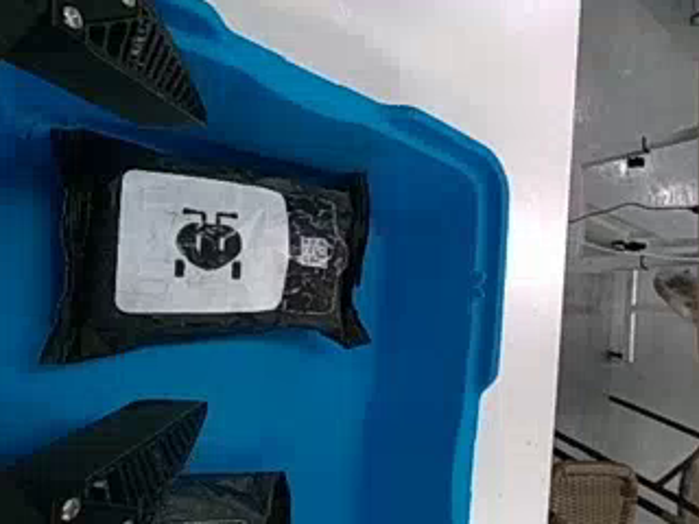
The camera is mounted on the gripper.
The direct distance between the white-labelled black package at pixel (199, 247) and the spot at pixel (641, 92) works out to 2649 mm.
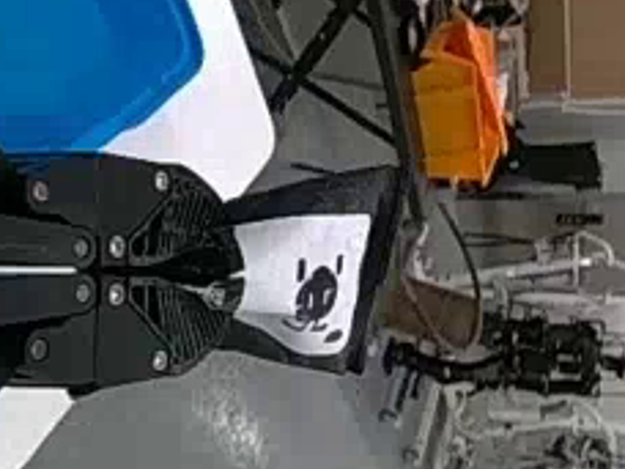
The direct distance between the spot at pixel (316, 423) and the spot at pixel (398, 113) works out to 1750 mm.
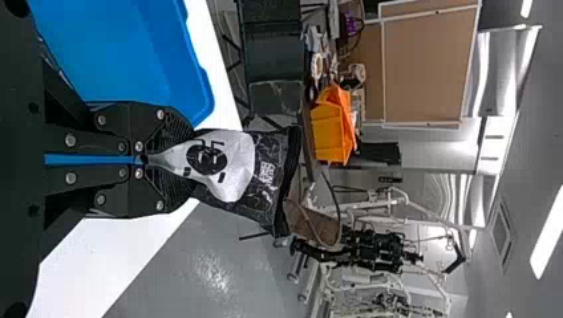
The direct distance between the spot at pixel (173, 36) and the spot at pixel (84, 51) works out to 130 mm.
